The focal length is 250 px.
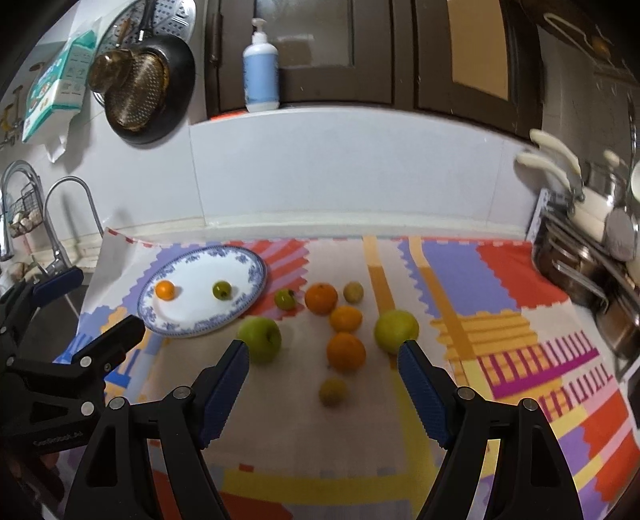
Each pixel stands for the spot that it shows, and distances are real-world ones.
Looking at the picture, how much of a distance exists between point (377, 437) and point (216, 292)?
10.50 inches

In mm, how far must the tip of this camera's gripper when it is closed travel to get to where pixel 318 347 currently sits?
147

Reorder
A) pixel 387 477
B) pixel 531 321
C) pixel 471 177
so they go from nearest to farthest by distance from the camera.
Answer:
pixel 387 477 < pixel 531 321 < pixel 471 177

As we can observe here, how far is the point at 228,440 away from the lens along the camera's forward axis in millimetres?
176

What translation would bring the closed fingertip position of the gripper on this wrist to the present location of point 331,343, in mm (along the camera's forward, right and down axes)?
(108, 7, 31)

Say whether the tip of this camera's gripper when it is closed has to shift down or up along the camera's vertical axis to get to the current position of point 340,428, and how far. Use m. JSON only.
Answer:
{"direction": "down", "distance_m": 0.101}

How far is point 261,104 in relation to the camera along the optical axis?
329 millimetres

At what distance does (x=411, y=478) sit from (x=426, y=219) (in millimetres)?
421

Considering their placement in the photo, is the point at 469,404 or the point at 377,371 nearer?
the point at 469,404

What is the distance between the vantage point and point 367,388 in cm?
22.6

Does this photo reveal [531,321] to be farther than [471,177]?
No

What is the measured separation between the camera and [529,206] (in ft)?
1.310

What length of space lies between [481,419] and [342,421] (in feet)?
0.566

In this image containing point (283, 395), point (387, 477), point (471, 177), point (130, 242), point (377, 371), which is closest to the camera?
point (387, 477)

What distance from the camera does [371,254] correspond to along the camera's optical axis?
421mm

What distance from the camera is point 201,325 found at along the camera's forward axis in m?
0.277

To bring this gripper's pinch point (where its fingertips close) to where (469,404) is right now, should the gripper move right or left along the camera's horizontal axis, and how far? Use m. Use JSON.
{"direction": "right", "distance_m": 0.046}

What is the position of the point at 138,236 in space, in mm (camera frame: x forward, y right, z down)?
(443, -425, -89)

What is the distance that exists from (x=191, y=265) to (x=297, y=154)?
26.7 centimetres

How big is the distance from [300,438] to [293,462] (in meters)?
0.025

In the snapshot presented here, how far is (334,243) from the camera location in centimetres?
44.0

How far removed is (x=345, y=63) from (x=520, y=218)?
1.615 feet

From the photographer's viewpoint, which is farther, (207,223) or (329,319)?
(207,223)

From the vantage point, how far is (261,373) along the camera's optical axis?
0.240 meters

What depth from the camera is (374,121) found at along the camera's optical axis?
337 millimetres

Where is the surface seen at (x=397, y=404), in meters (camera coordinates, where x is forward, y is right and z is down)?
(0.208, 0.071, 0.125)

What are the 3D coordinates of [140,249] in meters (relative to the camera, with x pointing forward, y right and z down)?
(0.431, -0.403, -0.057)
